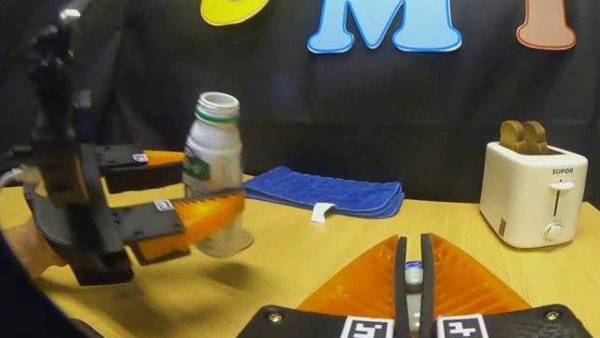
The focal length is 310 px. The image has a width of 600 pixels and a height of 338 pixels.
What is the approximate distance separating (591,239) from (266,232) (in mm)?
541

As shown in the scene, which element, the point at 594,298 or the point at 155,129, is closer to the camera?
the point at 594,298

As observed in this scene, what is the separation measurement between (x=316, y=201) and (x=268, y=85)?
337 millimetres

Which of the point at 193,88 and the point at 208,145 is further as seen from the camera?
the point at 193,88

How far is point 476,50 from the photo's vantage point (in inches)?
18.89

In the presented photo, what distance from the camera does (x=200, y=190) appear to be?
0.26 meters

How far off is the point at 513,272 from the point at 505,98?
1.356 feet

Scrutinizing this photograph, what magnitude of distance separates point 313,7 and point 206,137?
55.3cm

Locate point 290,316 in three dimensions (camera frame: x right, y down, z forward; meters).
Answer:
(-0.007, 0.052, 0.083)

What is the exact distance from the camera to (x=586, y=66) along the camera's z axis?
0.38m

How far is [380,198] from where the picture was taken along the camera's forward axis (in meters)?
0.59

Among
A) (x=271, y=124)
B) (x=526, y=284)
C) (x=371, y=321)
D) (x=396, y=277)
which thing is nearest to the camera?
(x=371, y=321)

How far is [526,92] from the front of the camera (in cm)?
46.3

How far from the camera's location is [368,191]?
62.6 centimetres

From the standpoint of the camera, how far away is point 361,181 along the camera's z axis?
68.7cm

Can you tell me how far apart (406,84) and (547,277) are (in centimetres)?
49.4

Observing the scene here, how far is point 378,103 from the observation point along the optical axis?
0.61m

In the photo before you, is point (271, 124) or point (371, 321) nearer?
point (371, 321)

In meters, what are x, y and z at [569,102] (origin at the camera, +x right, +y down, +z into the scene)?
(0.560, -0.135, 0.420)

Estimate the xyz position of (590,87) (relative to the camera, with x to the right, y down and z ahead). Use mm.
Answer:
(608, -170, 383)

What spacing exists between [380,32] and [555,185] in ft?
1.62

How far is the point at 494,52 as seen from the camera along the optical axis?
46.6cm

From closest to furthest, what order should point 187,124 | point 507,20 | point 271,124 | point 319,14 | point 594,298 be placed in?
point 594,298
point 507,20
point 319,14
point 271,124
point 187,124
